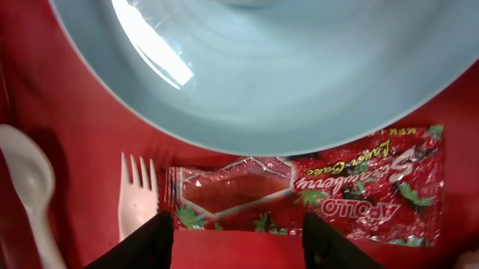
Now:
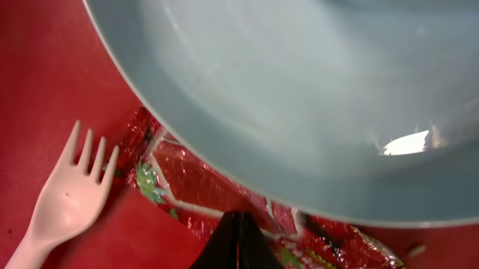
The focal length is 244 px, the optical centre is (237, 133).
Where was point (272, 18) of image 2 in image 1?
[216, 39]
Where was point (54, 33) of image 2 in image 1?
[91, 104]
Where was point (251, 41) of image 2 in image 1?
[209, 59]
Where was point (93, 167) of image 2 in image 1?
[143, 180]
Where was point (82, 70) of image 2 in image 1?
[115, 120]
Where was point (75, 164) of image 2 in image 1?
[132, 182]
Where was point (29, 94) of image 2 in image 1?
[90, 148]
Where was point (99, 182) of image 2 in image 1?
[150, 189]
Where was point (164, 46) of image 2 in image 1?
[156, 86]
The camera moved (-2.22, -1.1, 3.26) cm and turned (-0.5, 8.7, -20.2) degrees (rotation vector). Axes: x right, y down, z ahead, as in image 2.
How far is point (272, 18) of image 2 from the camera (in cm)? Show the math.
Same point in image 1: (216, 39)
Lens distortion: small
Without the rotation = (216, 39) rotated by (0.5, -8.7, 20.2) degrees = (214, 27)
Shift in x = 214 - 272 = -58 px
Pixels from centre = 214 - 237 = -23 px
Depth = (focal length * move right - pixels from centre * move ahead) / shift = (244 * (-2.22) - (-23) * 3.26) / (-58) = (-541.68 - (-74.98)) / (-58) = -466.7 / (-58) = 8.0 cm
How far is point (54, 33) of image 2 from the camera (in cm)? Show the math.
Same point in image 1: (91, 104)
Lens distortion: small
Without the rotation = (91, 104) rotated by (0.5, -8.7, 20.2) degrees = (58, 38)
Shift in y = 38 - 33 = 5 px, too small to triangulate
Depth ≈ 9.1 cm
